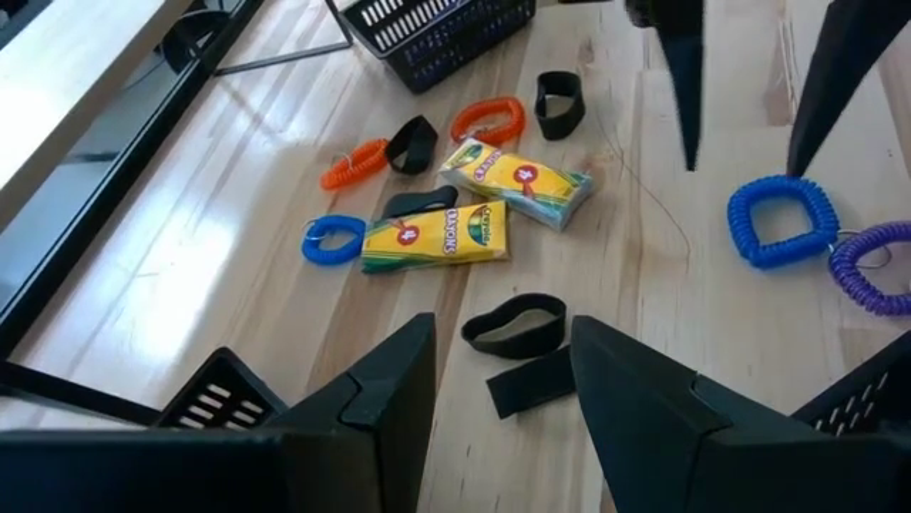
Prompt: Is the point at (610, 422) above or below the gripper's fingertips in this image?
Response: below

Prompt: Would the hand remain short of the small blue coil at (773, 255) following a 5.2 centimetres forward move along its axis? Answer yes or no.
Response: yes

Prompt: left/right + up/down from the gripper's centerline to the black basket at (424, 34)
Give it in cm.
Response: 3.8 to the left, then 9.8 up

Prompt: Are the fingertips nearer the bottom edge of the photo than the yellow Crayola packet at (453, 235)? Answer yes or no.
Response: yes

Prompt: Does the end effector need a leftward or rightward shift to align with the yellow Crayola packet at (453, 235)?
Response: left

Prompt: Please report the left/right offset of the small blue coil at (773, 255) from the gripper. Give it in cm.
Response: 14.3 to the right

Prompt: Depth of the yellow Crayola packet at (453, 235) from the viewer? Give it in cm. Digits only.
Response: 28.2

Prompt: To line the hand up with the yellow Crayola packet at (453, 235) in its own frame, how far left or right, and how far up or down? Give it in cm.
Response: 1.4 to the left, then 2.7 down

